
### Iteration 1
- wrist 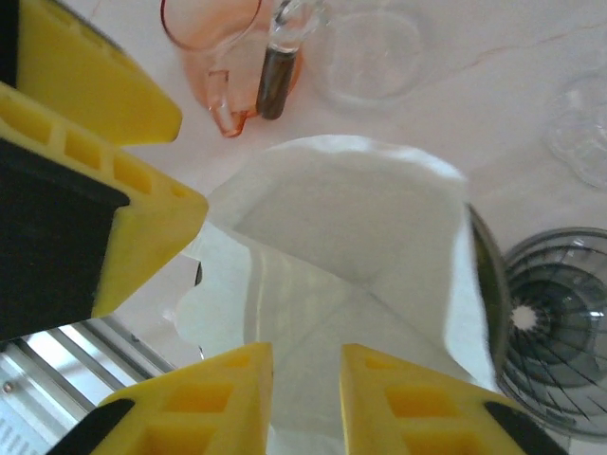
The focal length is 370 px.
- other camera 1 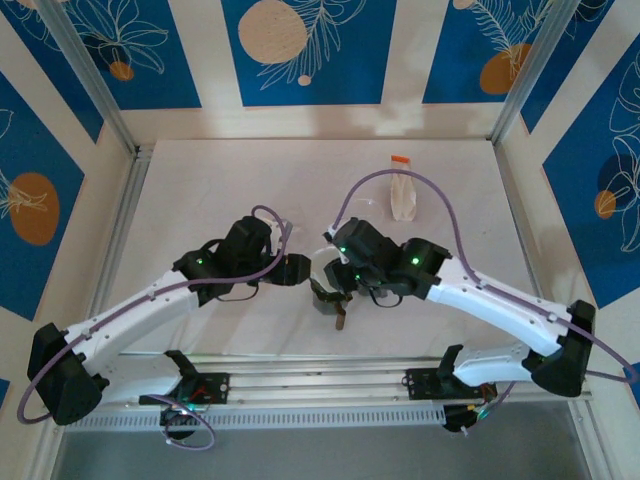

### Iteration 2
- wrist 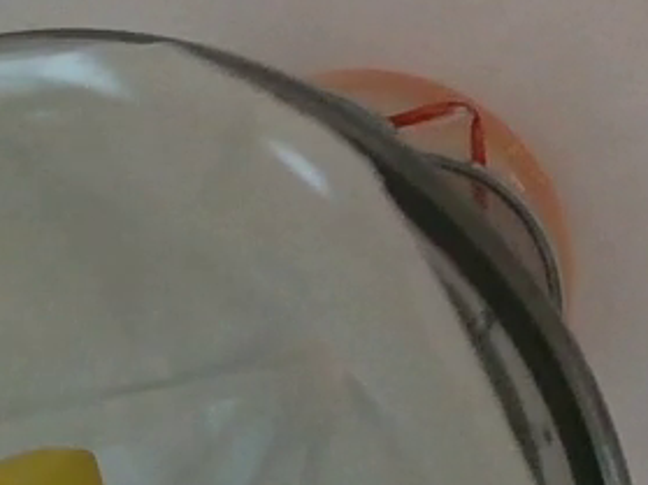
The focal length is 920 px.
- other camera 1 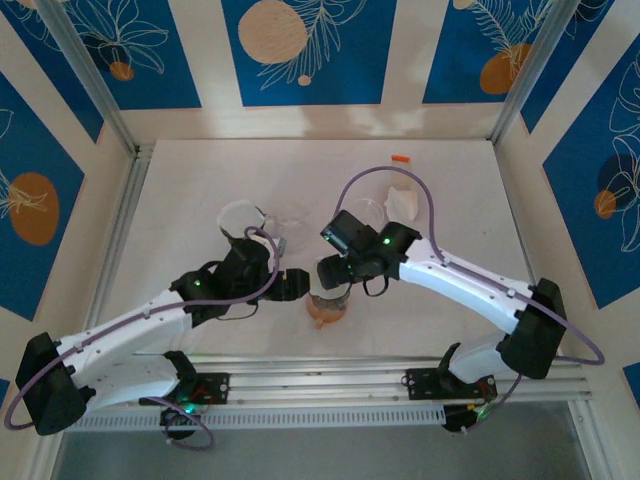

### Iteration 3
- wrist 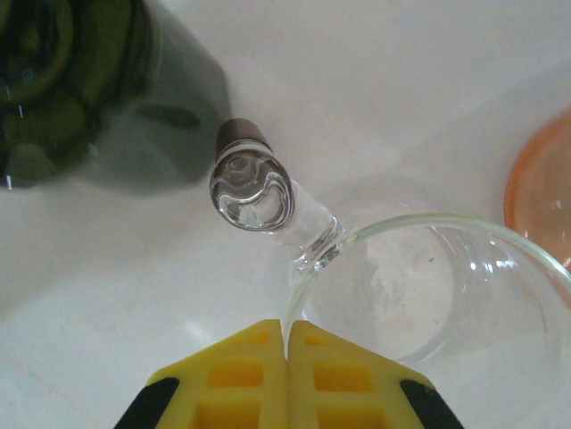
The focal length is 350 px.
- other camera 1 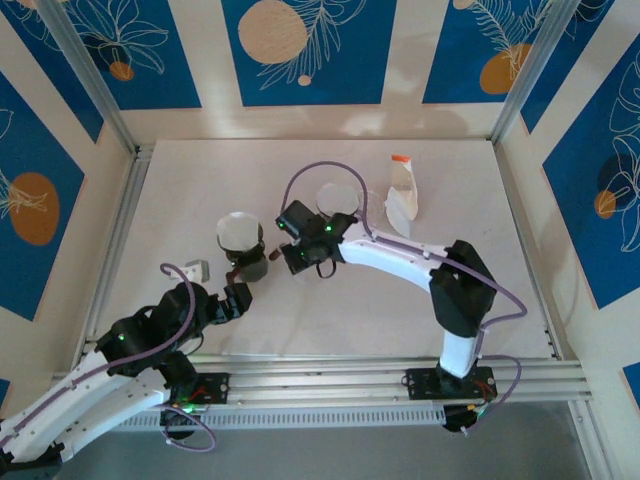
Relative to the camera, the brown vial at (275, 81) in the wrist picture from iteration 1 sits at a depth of 0.257 meters.
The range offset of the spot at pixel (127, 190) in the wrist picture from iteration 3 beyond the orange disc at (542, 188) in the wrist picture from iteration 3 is 0.033 meters.
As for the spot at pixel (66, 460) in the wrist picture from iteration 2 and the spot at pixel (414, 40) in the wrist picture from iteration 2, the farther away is the spot at pixel (414, 40) in the wrist picture from iteration 2.
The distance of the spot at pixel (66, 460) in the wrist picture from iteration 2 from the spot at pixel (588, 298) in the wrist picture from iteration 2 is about 0.173 meters.
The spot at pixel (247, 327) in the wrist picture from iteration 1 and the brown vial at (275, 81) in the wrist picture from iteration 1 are 0.184 meters apart.
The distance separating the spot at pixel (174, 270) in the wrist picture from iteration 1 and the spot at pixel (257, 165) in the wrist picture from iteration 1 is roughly 0.227 meters.
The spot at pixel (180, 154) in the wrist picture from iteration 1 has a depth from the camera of 0.339 meters.
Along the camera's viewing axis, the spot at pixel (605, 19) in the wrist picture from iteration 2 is 0.225 meters out.
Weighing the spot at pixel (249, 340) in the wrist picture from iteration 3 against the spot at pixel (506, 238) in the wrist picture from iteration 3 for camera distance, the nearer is the spot at pixel (249, 340) in the wrist picture from iteration 3.
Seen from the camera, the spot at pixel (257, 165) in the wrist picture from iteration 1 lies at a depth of 0.125 meters.
